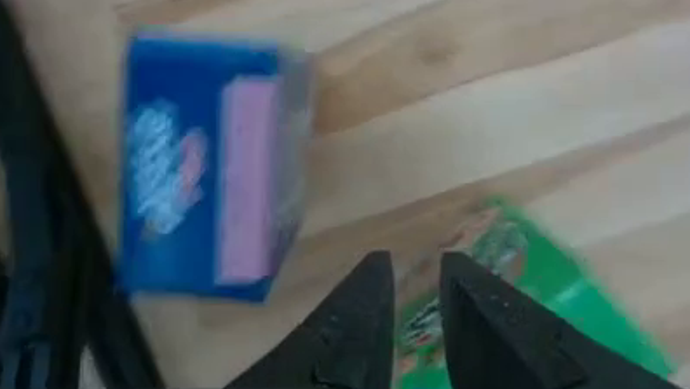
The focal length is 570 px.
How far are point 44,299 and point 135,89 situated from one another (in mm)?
139

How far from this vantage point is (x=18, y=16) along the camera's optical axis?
26.8 centimetres

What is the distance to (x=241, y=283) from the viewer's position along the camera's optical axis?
0.521ft

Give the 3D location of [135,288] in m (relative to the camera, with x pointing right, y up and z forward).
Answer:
(-0.058, -0.026, 0.159)

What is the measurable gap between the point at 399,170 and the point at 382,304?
0.20 meters

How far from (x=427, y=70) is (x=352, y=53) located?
1.44 inches

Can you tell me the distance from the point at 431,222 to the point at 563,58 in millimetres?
101

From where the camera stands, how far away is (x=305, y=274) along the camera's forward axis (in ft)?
0.95

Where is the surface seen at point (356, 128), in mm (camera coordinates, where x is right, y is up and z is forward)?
(6, 32, 273)

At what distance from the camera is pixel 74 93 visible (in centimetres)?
27.5

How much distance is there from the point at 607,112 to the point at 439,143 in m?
0.08

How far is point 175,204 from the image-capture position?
15.4cm

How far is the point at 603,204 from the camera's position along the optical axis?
276mm

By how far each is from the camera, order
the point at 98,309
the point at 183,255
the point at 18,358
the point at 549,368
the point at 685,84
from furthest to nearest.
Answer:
the point at 98,309, the point at 685,84, the point at 18,358, the point at 183,255, the point at 549,368

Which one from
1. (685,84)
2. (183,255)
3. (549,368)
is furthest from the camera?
(685,84)

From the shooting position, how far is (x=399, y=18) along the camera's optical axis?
0.857ft

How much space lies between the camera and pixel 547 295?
0.17 metres

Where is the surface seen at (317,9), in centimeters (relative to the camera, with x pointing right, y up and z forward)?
(-1.2, 8.6, 26.2)

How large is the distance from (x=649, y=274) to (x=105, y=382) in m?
0.28

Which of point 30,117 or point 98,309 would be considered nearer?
point 30,117

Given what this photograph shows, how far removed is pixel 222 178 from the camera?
6.02 inches

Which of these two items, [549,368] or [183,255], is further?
[183,255]

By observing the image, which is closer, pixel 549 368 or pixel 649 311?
pixel 549 368
